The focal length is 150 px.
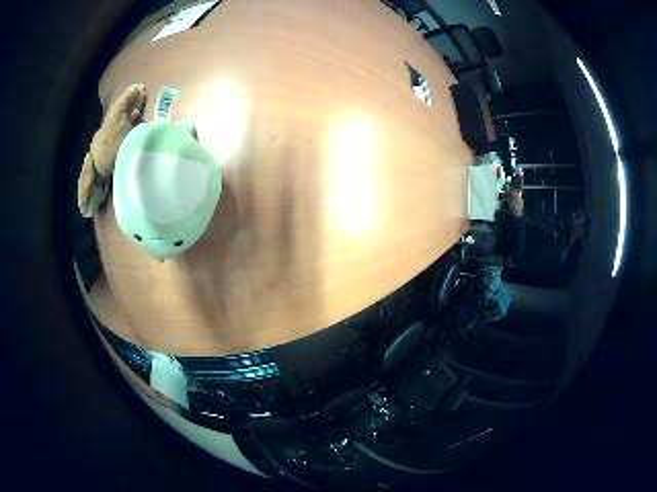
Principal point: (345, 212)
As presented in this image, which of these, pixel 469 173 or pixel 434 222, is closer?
pixel 434 222

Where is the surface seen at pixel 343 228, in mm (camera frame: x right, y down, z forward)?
(-4, 36, 281)

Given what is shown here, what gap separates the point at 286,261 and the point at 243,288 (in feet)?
0.258

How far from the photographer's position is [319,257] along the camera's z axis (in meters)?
0.254

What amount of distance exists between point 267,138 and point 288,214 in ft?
0.386

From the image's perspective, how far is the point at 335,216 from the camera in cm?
27.0

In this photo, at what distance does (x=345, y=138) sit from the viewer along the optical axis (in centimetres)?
27.6

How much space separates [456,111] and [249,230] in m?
1.195

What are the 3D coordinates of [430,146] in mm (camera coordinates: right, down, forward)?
(298, -224, 480)

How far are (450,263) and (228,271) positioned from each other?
185.9 centimetres

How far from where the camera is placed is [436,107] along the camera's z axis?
540 mm

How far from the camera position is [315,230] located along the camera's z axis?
0.249 metres

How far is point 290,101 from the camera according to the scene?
8.28 inches

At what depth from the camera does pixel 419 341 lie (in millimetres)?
1098

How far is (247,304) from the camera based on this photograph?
0.602ft

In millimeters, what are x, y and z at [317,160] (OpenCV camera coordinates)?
(-48, -80, 245)

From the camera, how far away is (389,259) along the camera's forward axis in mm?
360

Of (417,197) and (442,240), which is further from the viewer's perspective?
(442,240)

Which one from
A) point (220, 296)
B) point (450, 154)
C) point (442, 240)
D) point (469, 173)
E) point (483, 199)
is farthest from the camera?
point (469, 173)

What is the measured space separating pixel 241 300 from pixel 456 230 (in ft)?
2.901

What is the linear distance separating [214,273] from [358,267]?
0.256 metres

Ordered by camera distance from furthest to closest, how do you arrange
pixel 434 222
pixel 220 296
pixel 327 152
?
1. pixel 434 222
2. pixel 327 152
3. pixel 220 296
